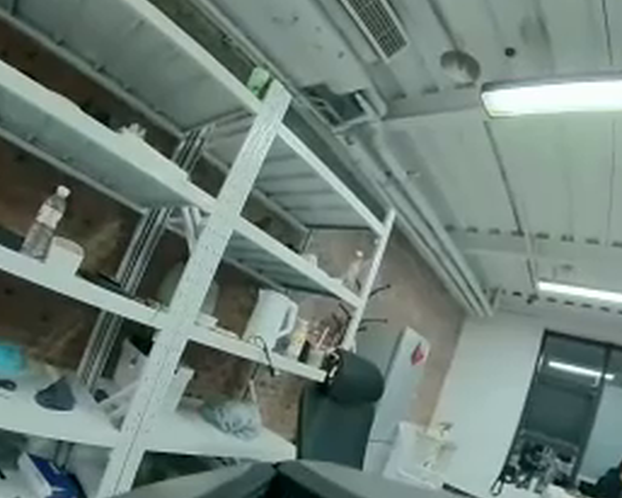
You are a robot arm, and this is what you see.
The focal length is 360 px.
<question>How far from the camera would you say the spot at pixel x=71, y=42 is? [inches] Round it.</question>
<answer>That's 47 inches.</answer>
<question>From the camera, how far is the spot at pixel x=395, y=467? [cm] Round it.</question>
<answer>Approximately 237 centimeters.</answer>
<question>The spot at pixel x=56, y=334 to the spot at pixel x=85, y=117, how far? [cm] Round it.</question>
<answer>Best guess: 100 centimeters.</answer>
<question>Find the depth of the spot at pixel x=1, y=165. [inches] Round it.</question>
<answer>Close to 44 inches.</answer>
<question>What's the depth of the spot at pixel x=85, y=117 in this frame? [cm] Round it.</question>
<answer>About 84 centimeters from the camera.</answer>
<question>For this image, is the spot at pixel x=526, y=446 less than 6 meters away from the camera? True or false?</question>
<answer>True</answer>
